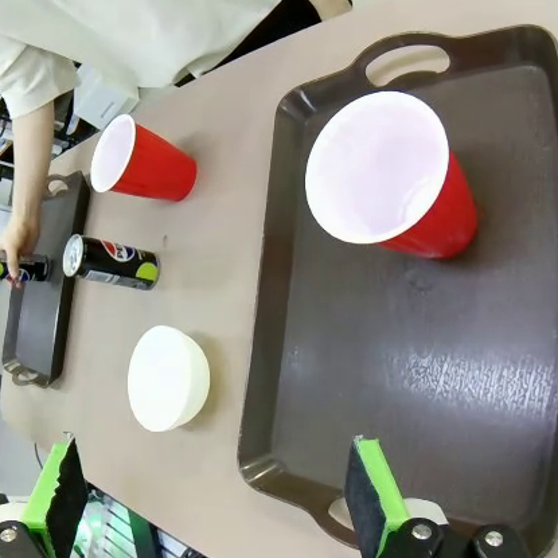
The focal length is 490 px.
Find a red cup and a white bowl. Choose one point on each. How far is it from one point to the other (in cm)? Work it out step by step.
Red cup: at (135, 162), depth: about 53.0 cm
White bowl: at (170, 373), depth: about 50.8 cm
Gap across the image: about 23.8 cm
Depth gap = 53.0 - 50.8 = 2.2 cm
Straight-line distance = sqrt(gap across the image^2 + depth gap^2) = sqrt(23.8^2 + 2.2^2) = 23.9 cm
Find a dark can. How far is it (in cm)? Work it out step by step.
Location: (98, 261)
Edges: (107, 282), (115, 244)
Size in the image = sqrt((115 - 107)^2 + (282 - 244)^2) = 39 px
Actual size: about 4.8 cm
Depth = focal length * actual size / size in the image = 490 * 4.8 / 39 = 60.3 cm
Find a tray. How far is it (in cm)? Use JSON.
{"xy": [451, 359], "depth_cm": 32.3}
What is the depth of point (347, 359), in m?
0.393
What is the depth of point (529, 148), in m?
0.289
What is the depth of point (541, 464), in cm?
25.9
